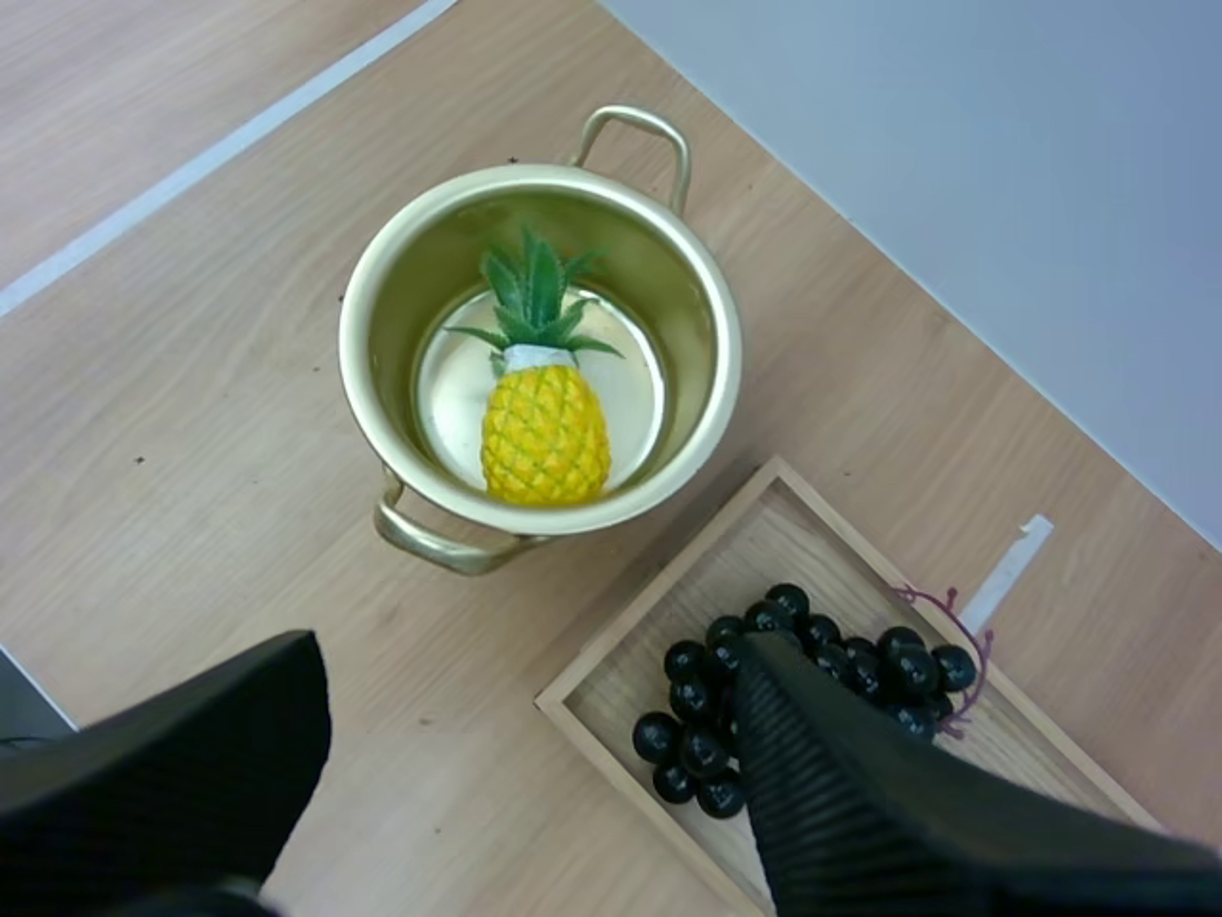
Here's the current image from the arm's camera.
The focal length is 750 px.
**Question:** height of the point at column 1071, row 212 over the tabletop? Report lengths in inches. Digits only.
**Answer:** 2.9

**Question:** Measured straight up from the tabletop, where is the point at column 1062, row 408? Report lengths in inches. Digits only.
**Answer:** 0.0

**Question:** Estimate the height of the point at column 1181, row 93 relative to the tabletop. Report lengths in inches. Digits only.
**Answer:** 4.9

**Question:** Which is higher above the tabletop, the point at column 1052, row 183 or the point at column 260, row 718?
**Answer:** point at column 260, row 718

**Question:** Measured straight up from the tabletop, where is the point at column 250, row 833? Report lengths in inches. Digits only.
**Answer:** 9.7

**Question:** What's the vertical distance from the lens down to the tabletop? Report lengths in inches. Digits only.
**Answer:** 13.9

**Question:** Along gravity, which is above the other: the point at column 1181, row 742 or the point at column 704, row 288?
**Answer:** point at column 704, row 288

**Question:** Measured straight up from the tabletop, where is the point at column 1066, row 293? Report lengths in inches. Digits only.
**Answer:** 1.9

